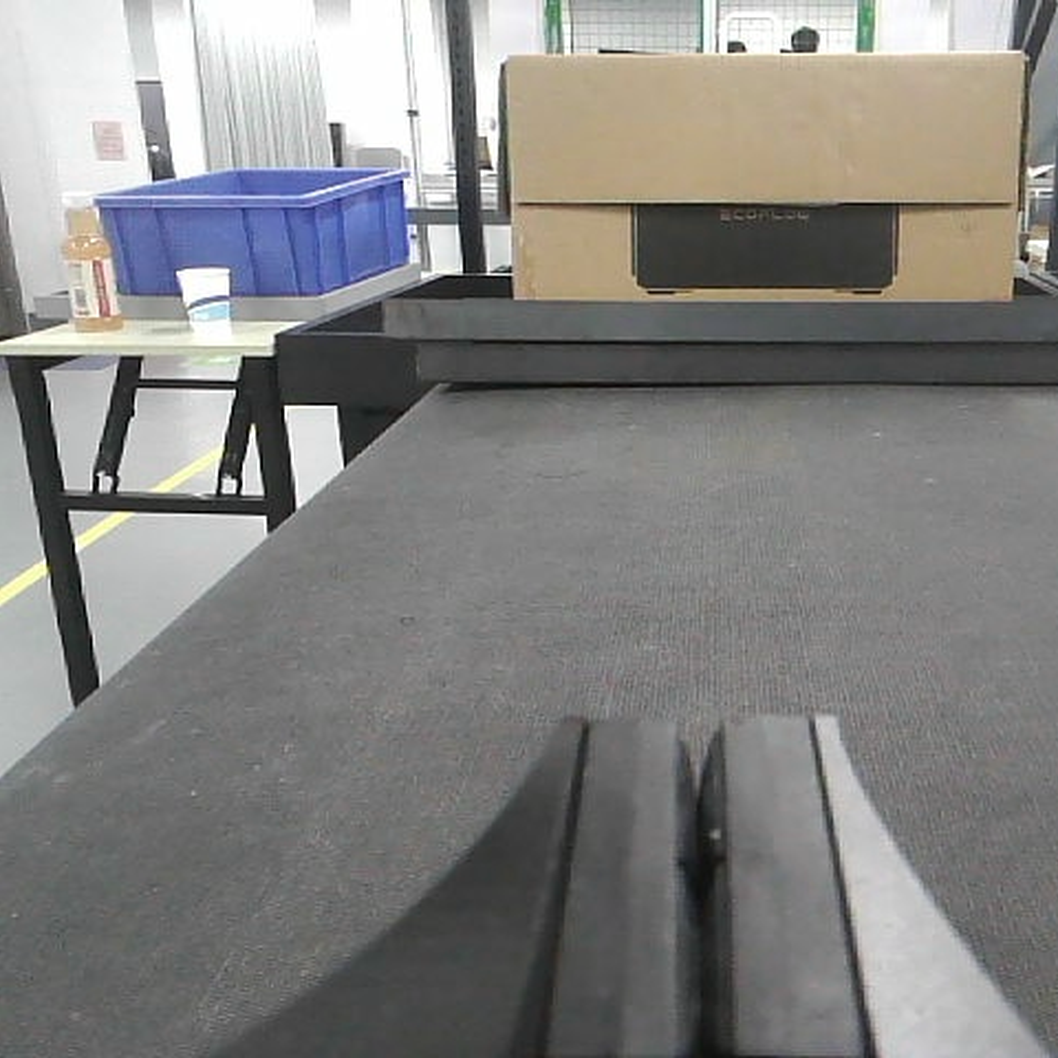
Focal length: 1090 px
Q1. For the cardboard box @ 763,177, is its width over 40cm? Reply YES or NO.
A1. NO.

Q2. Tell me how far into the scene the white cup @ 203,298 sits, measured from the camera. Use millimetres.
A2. About 1510mm.

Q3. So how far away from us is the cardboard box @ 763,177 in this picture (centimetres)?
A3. About 96.7cm.

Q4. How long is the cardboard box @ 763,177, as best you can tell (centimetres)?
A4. About 46.5cm.

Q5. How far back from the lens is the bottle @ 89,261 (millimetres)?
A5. About 1525mm.

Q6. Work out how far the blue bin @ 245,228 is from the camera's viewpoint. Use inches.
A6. About 61.9in.

